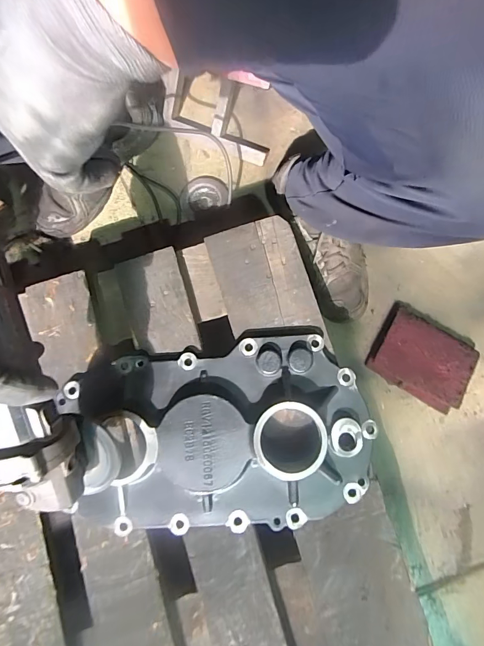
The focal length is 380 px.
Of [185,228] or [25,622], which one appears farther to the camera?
[185,228]

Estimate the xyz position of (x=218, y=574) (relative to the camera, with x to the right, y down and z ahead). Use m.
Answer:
(-0.027, 0.301, 0.505)

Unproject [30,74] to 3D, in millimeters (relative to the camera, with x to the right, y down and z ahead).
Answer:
(-95, -113, 165)

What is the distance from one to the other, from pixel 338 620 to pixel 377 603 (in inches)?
2.00

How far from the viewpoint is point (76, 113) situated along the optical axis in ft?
0.584

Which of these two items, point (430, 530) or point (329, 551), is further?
point (430, 530)

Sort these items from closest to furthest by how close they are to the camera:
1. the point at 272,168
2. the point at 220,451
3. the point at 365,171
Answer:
the point at 365,171, the point at 220,451, the point at 272,168

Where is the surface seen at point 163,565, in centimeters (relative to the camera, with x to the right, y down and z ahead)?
(-9.5, 29.3, 51.2)

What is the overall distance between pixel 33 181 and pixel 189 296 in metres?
0.432

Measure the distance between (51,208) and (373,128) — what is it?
1.900 feet

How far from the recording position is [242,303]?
52.8 cm

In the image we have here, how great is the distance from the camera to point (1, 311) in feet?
1.094

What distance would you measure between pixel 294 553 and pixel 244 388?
21.4 centimetres

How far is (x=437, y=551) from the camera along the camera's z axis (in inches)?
24.22

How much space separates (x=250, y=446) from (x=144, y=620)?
24.5cm

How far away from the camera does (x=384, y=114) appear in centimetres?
22.5

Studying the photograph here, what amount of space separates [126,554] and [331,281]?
0.463 meters

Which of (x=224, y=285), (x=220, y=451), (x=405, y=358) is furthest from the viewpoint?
(x=405, y=358)

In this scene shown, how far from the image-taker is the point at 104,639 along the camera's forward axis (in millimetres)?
508

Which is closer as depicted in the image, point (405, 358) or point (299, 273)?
point (299, 273)

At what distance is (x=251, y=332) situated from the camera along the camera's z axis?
1.717 feet

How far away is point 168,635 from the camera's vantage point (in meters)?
0.504

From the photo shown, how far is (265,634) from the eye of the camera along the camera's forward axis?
0.493 meters
